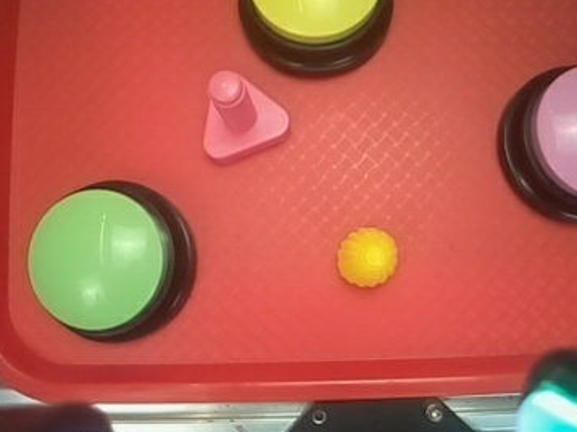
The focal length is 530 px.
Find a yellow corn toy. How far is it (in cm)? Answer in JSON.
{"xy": [368, 257], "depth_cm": 27.7}
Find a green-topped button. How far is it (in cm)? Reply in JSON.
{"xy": [99, 260], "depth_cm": 25.3}
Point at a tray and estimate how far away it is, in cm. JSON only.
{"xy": [485, 318], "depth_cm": 30.0}
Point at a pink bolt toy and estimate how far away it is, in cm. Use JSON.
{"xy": [237, 120], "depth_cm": 28.9}
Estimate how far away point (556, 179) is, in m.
0.269
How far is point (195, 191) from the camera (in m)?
0.301
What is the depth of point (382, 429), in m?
0.278
